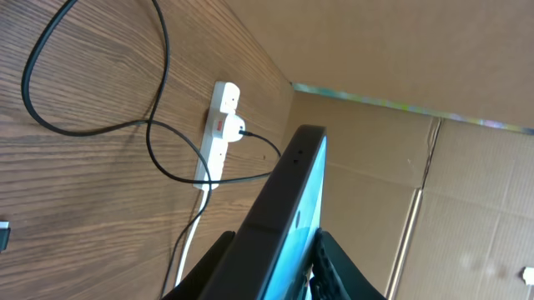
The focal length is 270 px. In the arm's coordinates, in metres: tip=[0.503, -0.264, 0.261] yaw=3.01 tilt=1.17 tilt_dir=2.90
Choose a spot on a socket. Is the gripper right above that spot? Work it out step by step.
Socket: at (214, 152)
Spot straight below the gripper: left of the picture
Offset right in the picture ~ 0.296 m
Offset up in the picture ~ -0.192 m
Picture right, in the arm's axes = (cos(yaw), sin(yaw)) = (cos(3.01), sin(3.01)) = (-0.991, 0.131)
Picture up, in the arm's axes = (-sin(yaw), cos(yaw)) = (-0.131, -0.991)
Move = offset right * picture right + offset up * picture up = 0.296 * (-0.991, 0.131) + (-0.192) * (-0.131, -0.991) = (-0.268, 0.229) m
Goal = tip + move = (0.503, -0.264) + (-0.268, 0.229) = (0.235, -0.035) m
Length of the move = sqrt((-0.268)**2 + 0.229**2) = 0.353 m
Lined up (within 0.02 m)? 0.353 >= 0.02, so no
